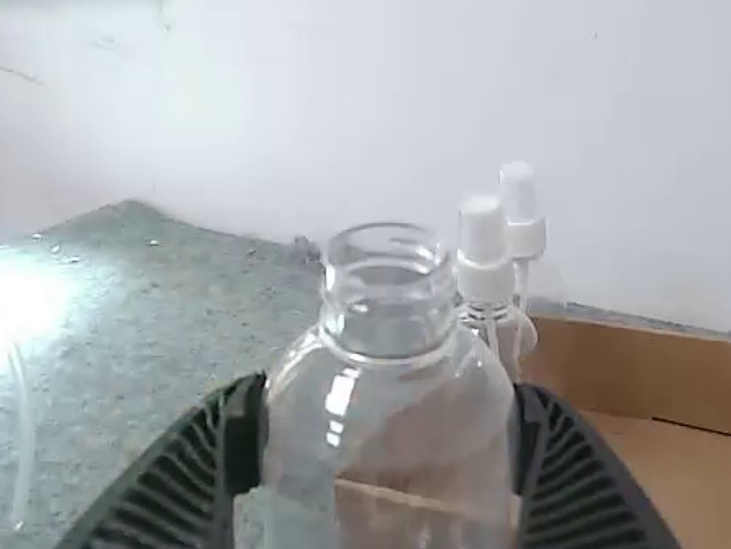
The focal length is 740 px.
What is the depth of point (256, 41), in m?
0.60
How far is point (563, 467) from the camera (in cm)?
10.2
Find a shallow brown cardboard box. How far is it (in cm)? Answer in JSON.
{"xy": [684, 403], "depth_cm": 37.6}
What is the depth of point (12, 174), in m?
0.88
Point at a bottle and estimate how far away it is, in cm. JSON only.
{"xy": [389, 403], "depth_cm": 9.8}
